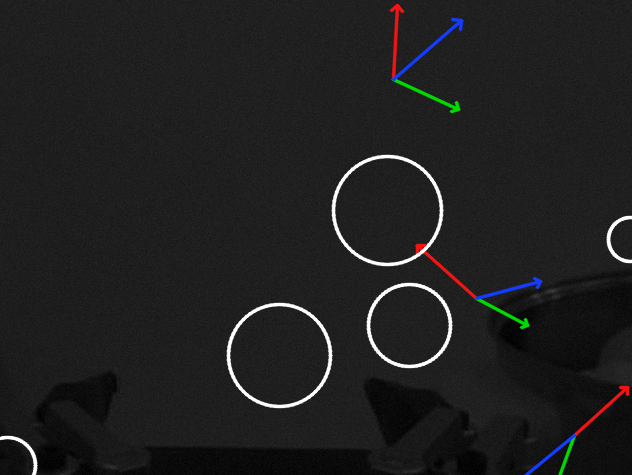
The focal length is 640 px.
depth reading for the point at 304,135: 68 centimetres.
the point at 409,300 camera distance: 71 centimetres.
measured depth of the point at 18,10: 65 centimetres.
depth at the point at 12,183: 67 centimetres.
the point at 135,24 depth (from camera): 66 centimetres.
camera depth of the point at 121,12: 66 centimetres.
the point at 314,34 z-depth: 67 centimetres.
